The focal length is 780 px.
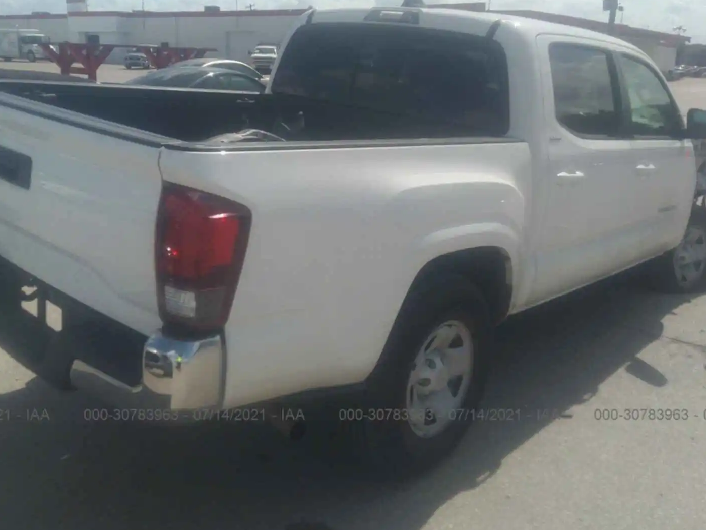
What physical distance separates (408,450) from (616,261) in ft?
7.03

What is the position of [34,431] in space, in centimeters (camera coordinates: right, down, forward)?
(-156, 82, 382)

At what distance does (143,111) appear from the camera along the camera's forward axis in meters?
4.39

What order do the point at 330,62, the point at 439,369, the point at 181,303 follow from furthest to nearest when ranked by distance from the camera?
the point at 330,62 > the point at 439,369 > the point at 181,303

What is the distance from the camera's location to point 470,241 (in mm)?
3315

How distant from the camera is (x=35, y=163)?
9.43 feet

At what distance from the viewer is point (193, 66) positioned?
482 inches

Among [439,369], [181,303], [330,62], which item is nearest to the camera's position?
[181,303]

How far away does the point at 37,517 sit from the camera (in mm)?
3190

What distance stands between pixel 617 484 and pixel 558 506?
383mm

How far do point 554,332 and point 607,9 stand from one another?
2366 cm

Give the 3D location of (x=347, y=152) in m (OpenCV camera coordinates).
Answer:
(-0.02, -0.40, 2.73)

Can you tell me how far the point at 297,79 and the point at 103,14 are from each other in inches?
2257

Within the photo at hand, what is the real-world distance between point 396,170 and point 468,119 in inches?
49.3

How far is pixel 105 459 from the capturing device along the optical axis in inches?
143

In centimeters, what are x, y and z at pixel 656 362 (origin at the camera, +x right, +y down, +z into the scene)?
(194, 62, 509)

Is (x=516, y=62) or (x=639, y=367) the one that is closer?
(x=516, y=62)

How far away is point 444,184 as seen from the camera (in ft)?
10.3

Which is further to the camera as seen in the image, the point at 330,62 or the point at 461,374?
the point at 330,62

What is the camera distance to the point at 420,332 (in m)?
3.22

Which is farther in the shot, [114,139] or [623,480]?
[623,480]

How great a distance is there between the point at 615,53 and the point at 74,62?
74.1ft

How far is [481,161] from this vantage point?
340 centimetres
